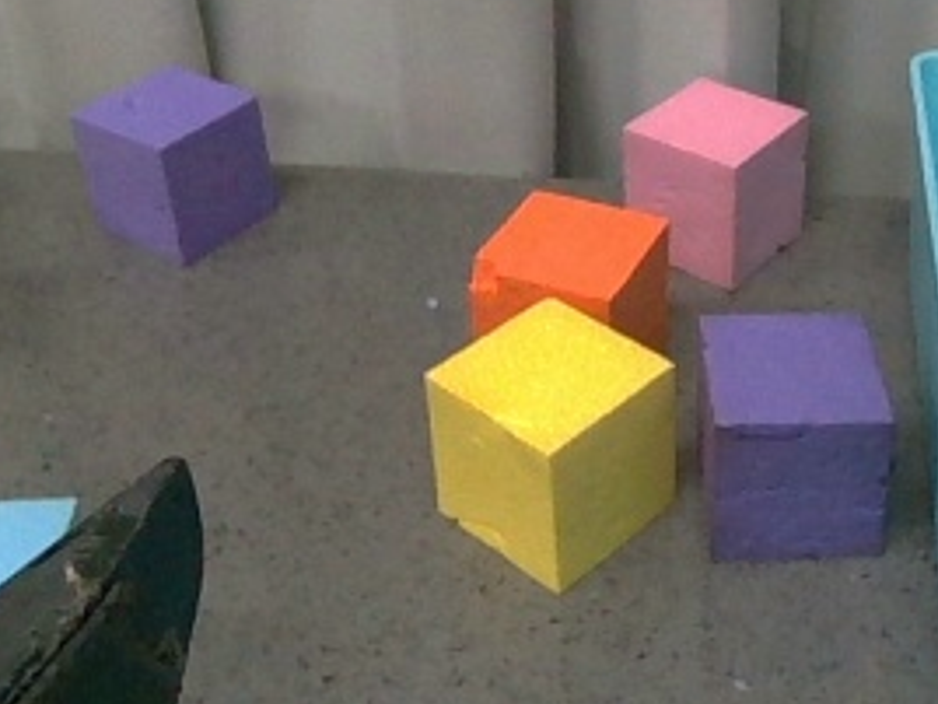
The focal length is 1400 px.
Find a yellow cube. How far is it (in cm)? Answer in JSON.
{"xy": [554, 411], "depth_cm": 44.1}
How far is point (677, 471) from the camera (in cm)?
50.6
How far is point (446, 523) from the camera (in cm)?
48.6
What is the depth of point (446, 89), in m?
0.674
